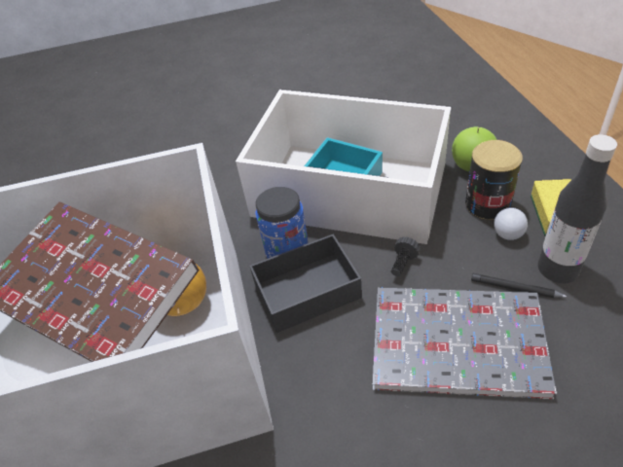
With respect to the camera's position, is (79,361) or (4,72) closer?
(79,361)

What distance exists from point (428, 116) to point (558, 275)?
0.33 metres

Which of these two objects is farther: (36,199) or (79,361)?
(36,199)

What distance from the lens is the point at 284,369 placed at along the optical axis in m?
0.73

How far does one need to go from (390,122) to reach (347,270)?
29.1 cm

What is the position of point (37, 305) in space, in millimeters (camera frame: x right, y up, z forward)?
(-294, -77, 610)

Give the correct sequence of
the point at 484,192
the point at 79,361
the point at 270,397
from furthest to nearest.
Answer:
1. the point at 484,192
2. the point at 270,397
3. the point at 79,361

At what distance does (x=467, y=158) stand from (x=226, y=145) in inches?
18.15

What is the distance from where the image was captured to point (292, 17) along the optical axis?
1.43 m

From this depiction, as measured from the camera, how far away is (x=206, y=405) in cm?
59.4

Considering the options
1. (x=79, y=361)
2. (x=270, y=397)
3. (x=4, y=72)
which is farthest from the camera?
(x=4, y=72)

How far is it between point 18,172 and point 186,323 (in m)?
0.53

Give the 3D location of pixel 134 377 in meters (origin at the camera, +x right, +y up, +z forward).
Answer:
(-0.165, -0.135, 0.526)

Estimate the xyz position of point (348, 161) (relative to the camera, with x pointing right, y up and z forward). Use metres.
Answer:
(0.069, 0.130, 0.993)

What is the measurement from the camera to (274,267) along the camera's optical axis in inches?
32.28

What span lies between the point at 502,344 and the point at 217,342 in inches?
15.14

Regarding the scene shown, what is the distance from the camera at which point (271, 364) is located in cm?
73.7

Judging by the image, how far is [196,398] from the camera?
580 mm

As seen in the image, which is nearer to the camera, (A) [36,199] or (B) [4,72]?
(A) [36,199]

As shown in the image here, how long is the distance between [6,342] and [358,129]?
0.62 m

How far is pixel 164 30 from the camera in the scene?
4.723ft

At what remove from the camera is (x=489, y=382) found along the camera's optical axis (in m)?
0.67

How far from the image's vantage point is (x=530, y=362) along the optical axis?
0.68 metres
